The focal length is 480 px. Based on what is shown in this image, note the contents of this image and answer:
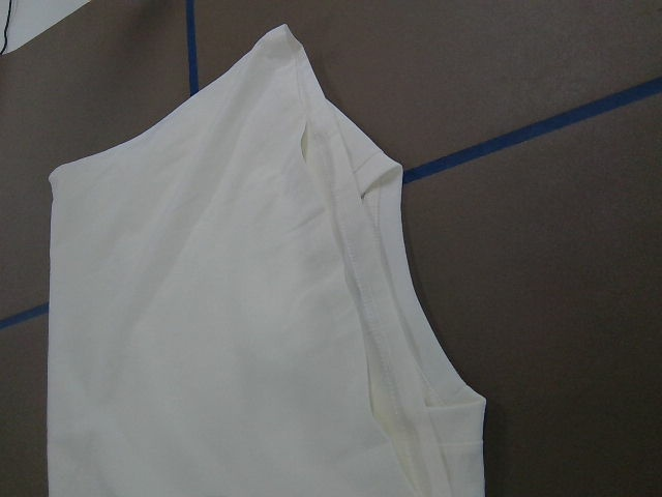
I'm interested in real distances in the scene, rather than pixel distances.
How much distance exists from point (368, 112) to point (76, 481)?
370 mm

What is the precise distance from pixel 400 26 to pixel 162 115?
247 mm

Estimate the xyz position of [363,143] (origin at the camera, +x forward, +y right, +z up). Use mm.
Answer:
(363, 24, 78)

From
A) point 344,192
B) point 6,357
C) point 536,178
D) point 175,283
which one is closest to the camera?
point 536,178

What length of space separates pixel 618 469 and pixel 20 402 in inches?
18.51

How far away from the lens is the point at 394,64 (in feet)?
1.240

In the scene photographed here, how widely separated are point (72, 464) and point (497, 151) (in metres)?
0.401

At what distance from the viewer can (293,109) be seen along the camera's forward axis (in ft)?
1.337

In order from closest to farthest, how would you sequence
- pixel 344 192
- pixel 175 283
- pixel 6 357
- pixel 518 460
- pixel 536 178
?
pixel 518 460 → pixel 536 178 → pixel 344 192 → pixel 175 283 → pixel 6 357

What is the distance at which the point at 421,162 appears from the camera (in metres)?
0.340

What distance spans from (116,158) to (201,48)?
0.141m

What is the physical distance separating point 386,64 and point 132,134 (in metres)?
0.270

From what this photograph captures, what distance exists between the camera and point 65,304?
44.4 centimetres

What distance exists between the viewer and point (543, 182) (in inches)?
11.79

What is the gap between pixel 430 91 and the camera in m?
0.356

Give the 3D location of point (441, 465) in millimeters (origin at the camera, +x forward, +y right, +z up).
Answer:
(271, 62, -124)

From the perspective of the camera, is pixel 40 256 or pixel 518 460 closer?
pixel 518 460

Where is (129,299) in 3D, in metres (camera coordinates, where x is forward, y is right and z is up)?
(0.412, -0.174, -0.045)

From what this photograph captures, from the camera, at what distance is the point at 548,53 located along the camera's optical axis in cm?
32.6

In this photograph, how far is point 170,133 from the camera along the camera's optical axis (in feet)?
1.517

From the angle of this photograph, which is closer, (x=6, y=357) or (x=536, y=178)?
(x=536, y=178)

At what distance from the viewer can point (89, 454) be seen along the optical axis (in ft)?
1.235

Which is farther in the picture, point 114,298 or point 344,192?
point 114,298
